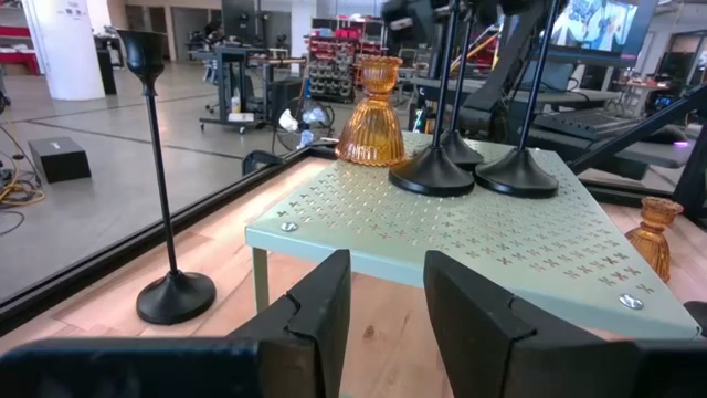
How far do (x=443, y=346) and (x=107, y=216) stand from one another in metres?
2.50

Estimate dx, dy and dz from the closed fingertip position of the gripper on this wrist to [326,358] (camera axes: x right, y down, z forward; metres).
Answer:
(-0.016, 0.011, -0.041)

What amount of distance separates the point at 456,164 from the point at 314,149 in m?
0.64

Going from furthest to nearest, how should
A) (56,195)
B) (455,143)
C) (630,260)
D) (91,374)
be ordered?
1. (56,195)
2. (455,143)
3. (630,260)
4. (91,374)

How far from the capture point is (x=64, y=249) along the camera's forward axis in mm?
1801

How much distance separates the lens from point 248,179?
24.78 inches

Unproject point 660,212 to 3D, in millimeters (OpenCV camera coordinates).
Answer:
(374, 12, 436)

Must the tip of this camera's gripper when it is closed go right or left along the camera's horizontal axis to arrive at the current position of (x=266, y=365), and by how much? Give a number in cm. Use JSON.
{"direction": "left", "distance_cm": 2.0}

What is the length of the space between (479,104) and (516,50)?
13.0 centimetres

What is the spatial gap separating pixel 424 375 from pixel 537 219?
151mm

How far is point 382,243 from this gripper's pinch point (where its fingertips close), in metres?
0.09

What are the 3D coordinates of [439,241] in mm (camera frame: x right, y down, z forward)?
(47, 22, 206)

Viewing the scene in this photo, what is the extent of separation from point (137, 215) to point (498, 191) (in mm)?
2337

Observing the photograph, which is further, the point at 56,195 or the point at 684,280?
the point at 56,195

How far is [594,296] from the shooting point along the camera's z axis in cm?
17.0

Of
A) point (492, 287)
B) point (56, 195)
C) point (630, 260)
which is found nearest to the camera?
point (492, 287)

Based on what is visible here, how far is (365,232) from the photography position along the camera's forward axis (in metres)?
0.21

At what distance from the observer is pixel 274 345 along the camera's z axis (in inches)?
1.56

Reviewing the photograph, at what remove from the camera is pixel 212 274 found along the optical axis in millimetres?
386

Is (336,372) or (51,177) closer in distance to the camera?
(336,372)

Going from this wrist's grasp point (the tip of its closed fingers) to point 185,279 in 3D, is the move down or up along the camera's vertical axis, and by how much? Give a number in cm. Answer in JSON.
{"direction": "down", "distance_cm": 5.7}

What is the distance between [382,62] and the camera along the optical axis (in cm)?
30.9

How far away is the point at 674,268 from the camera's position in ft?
1.63

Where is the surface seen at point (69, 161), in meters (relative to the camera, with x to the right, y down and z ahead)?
(-2.040, -0.289, 2.509)

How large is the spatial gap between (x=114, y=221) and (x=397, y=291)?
7.260ft

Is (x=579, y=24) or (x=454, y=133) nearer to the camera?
(x=454, y=133)

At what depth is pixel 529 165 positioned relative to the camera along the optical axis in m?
0.29
